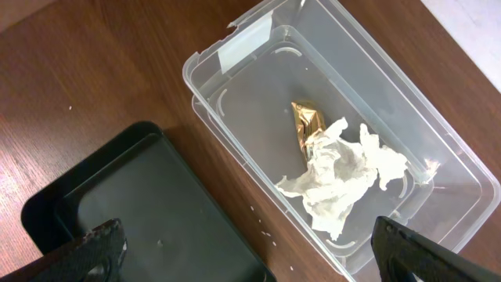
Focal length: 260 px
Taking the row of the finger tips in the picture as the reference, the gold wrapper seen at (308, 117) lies above it.
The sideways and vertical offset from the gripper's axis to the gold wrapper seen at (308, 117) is 7.5 centimeters right and 4.5 centimeters down.
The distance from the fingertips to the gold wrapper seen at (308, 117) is 25.8 centimeters.
